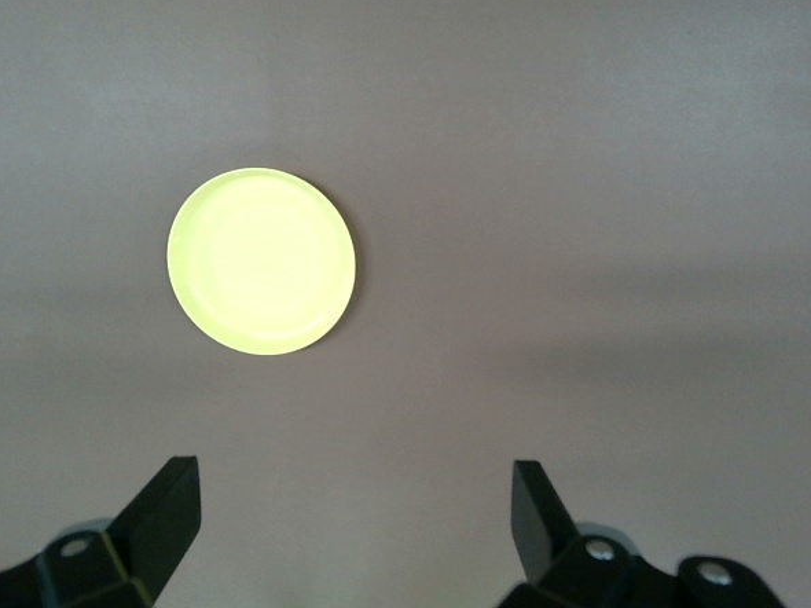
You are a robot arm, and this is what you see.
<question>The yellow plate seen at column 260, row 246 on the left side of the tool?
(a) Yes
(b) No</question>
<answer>a</answer>
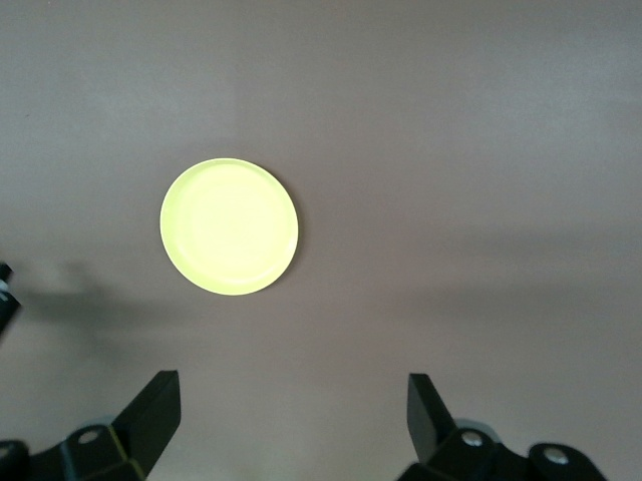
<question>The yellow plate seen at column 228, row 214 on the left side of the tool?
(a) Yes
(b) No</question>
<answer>a</answer>
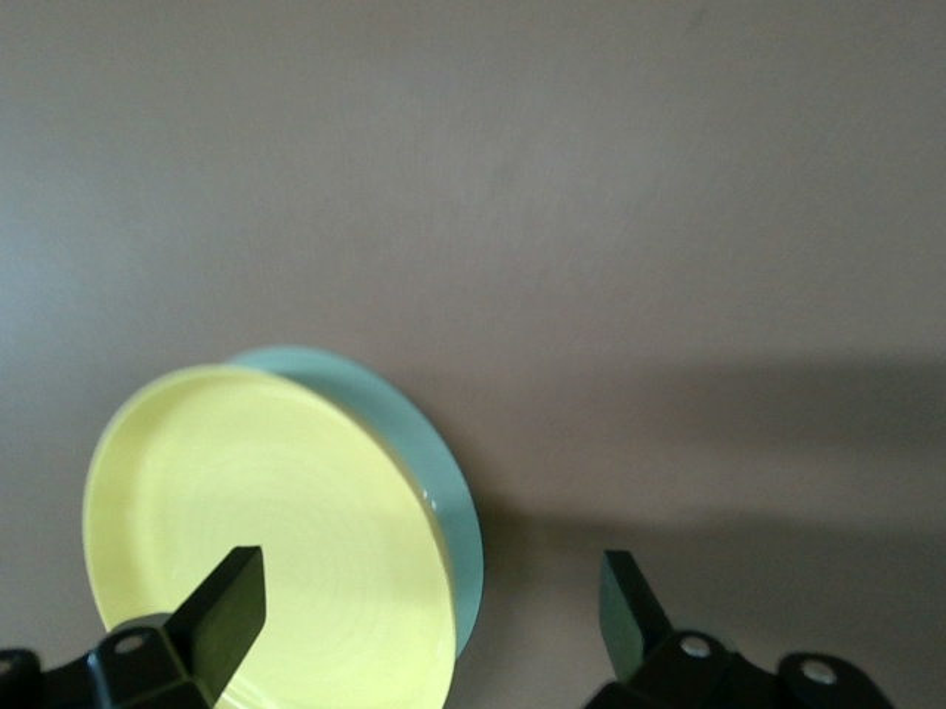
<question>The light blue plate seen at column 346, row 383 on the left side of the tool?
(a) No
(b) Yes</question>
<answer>b</answer>
